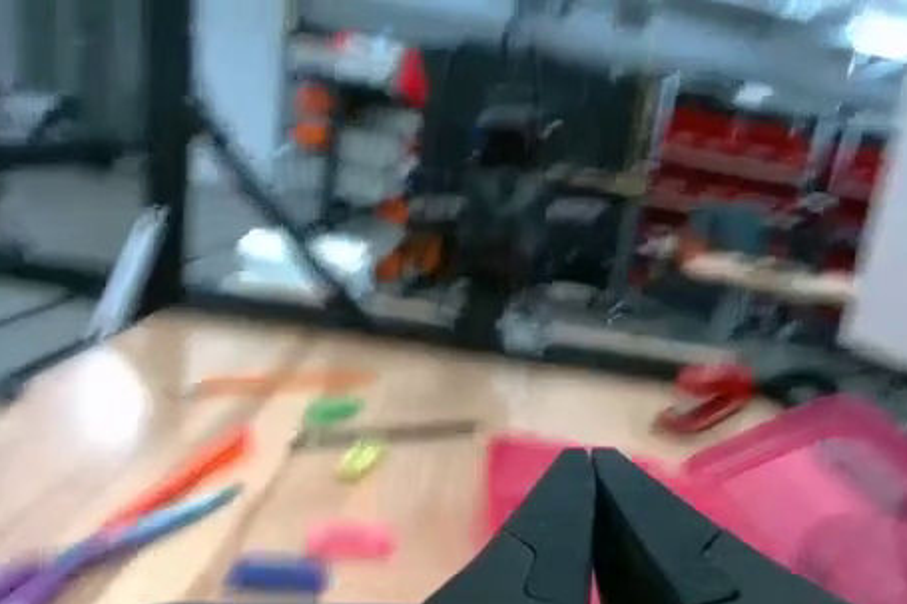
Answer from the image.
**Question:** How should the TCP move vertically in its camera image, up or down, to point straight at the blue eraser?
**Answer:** Down

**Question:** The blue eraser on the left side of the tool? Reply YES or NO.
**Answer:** YES

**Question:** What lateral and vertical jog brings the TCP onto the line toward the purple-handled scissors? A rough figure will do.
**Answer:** Left by 0.25 metres / down by 0.15 metres

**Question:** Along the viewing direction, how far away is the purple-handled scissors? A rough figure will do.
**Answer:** 0.30 metres

